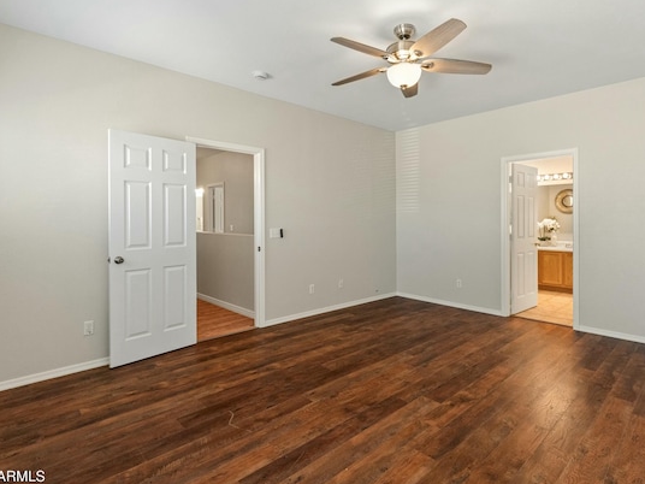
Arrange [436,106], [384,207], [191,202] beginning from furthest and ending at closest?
[384,207], [436,106], [191,202]

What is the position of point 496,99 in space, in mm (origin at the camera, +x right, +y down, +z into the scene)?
(2157, -1764, 4218)

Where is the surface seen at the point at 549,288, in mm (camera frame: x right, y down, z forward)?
(4304, 877, 6389)

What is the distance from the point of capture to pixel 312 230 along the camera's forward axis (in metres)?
4.87

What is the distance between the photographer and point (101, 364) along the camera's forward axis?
328 centimetres

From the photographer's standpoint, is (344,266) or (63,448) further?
(344,266)

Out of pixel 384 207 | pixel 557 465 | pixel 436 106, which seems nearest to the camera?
pixel 557 465

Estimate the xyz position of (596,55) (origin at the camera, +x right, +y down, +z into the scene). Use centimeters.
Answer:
(249, -169, 305)

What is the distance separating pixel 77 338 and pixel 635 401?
14.5 feet

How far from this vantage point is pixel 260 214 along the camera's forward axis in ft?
14.3

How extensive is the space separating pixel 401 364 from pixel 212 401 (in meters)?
1.60

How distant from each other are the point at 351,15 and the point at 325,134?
243cm

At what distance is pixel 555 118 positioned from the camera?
4.10m

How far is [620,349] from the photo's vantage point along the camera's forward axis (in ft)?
11.0

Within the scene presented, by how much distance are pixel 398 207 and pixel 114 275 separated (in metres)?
4.26

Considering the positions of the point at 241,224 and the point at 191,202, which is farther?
the point at 241,224

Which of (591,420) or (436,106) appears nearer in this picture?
(591,420)

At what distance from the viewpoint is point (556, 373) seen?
2.84 metres

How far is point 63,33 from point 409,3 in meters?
2.73

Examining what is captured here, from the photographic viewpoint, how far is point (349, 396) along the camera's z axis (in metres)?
2.58

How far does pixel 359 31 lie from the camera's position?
9.08 feet

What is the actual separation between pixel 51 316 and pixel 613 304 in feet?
18.2

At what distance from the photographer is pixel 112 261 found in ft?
10.5
